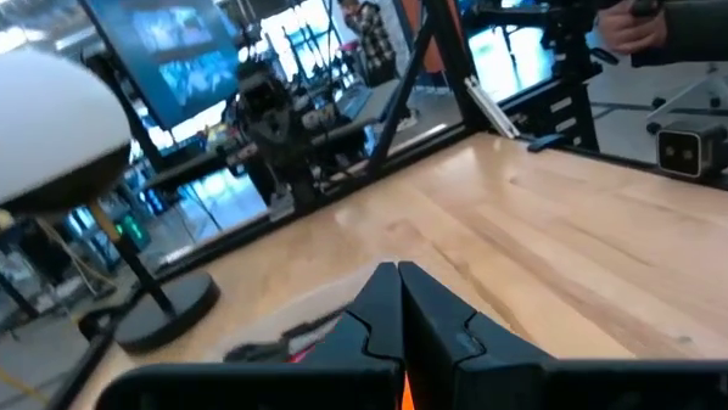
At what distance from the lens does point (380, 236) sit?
570 mm

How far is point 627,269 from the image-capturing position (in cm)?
33.0

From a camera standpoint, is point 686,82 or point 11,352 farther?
point 11,352

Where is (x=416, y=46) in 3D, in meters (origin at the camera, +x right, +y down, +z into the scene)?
(0.099, -0.296, 0.739)

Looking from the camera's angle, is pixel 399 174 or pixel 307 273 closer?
pixel 307 273

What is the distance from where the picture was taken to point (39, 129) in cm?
43.4

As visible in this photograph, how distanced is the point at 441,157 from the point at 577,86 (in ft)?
1.107

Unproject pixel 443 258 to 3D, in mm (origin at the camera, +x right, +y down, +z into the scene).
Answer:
(91, 61, 452)

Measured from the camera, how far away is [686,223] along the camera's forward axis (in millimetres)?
347

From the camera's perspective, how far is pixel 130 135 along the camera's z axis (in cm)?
52.4

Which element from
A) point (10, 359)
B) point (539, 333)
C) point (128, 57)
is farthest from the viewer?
point (10, 359)

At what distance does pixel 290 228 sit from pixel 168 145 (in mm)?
713

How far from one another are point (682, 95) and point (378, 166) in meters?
2.523

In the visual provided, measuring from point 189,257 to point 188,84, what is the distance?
750mm

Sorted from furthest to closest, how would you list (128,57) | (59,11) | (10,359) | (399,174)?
(59,11), (10,359), (128,57), (399,174)

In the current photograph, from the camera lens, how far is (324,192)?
79.6 cm

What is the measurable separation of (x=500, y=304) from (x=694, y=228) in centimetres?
17.6

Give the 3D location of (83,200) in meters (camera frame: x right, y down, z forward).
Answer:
(-0.355, -0.006, 0.487)

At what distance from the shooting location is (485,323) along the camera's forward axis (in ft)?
0.231

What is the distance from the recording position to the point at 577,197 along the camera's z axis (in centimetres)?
44.9

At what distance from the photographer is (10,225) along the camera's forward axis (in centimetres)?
338.5

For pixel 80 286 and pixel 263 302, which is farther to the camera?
pixel 80 286

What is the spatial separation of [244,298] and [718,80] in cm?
278.5
